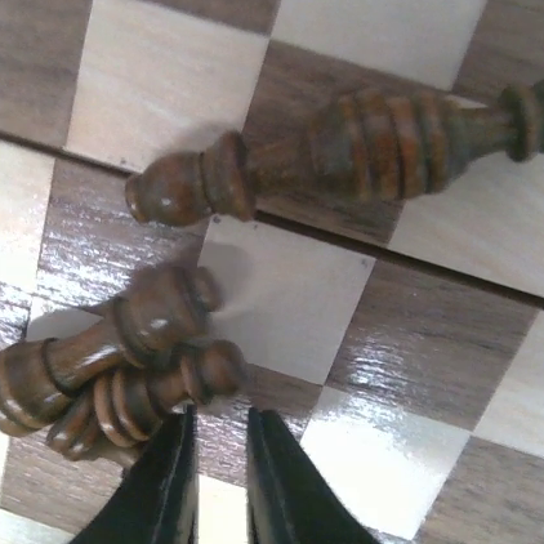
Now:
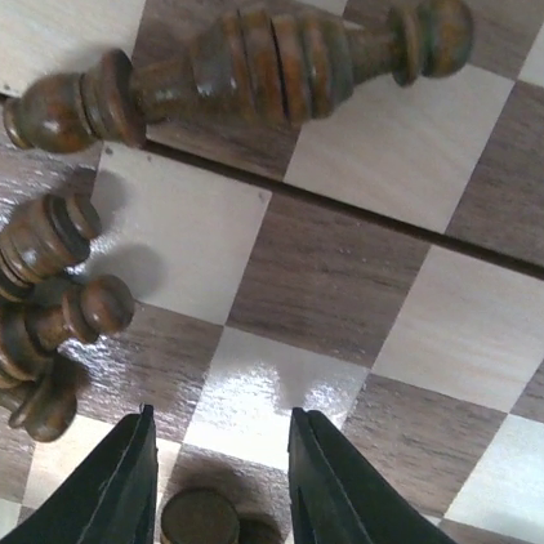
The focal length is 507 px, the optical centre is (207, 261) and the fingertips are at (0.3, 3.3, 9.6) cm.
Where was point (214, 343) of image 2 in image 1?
[313, 402]
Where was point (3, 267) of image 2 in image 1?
[132, 336]
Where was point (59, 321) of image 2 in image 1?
[178, 386]
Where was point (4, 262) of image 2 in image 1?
[133, 331]
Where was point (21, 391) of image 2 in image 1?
[135, 449]
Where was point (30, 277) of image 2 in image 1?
[156, 345]
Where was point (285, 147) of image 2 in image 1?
[390, 216]
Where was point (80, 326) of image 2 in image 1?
[198, 391]
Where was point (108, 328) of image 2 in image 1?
[223, 391]
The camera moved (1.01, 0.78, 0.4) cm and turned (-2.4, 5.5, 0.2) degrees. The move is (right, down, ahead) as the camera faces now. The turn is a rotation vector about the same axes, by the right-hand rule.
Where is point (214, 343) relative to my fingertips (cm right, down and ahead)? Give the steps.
Same point in image 1: (313, 402)
Lens distortion: small
Corrected for the turn = (313, 402) rotated by (2.4, -5.5, -0.2) degrees = (263, 377)
Parallax in x = 263 − 214 = 49 px
Pixels from centre = 263 − 207 = 56 px
Depth = (focal length × move right − pixels from centre × move ahead) / parallax = (507 × 1.01 − 56 × 0.4) / 49 = (512.07 − 22.4) / 49 = 489.67 / 49 = 10.0 cm
Right of the camera = (x − centre x) × depth / focal length = (214 − 207) × 10.0 / 507 = 0.1 cm
Down from the camera = (y − centre y) × depth / focal length = (343 − 261) × 10.0 / 507 = 1.6 cm
Offset = (right, down, depth) − fingertips = (0.1, 1.6, 10.0) − (0.3, 3.3, 9.6) = (-0.2, -1.7, 0.4) cm
If I closed now, would that point be between the fingertips? maybe
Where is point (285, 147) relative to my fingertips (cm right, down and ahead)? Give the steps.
Same point in image 1: (390, 216)
Lens distortion: small
Corrected for the turn = (390, 216) rotated by (2.4, -5.5, -0.2) degrees = (337, 196)
Parallax in x = 337 − 285 = 52 px
Pixels from centre = 337 − 207 = 130 px
Depth = (focal length × move right − pixels from centre × move ahead) / parallax = (507 × 1.01 − 130 × 0.4) / 52 = (512.07 − 52) / 52 = 460.07 / 52 = 8.8 cm
Right of the camera = (x − centre x) × depth / focal length = (285 − 207) × 8.8 / 507 = 1.4 cm
Down from the camera = (y − centre y) × depth / focal length = (147 − 261) × 8.8 / 507 = -2.0 cm
Offset = (right, down, depth) − fingertips = (1.4, -2.0, 8.8) − (0.3, 3.3, 9.6) = (1.1, -5.3, -0.8) cm
If I closed now, would that point be between the fingertips? no
